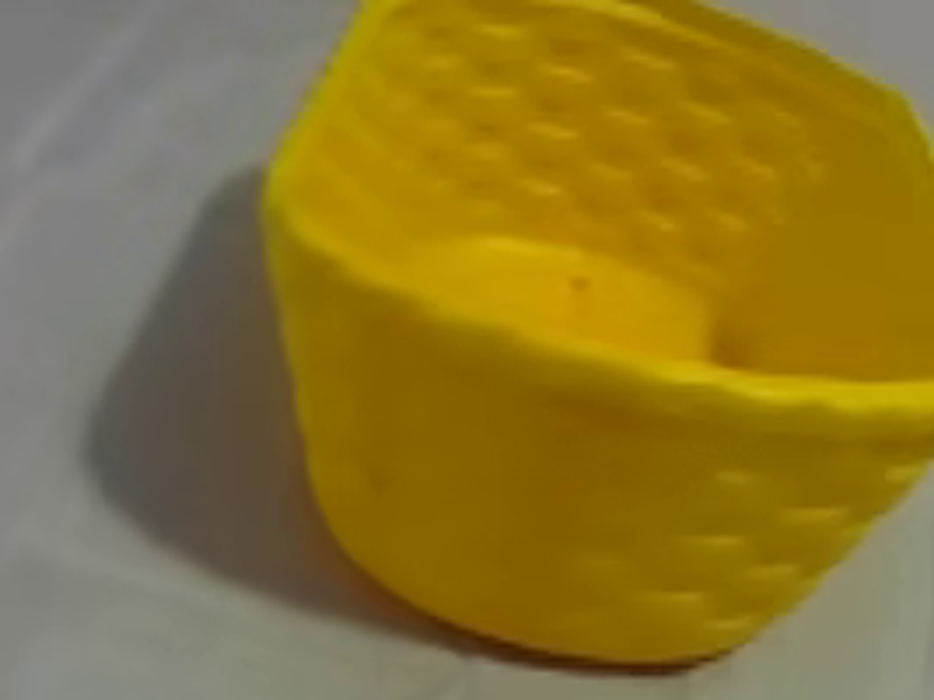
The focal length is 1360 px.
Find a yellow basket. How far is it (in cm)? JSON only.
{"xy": [599, 295], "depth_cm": 51.4}
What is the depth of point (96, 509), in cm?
37.9
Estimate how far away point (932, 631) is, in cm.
44.1
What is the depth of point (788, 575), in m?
0.364
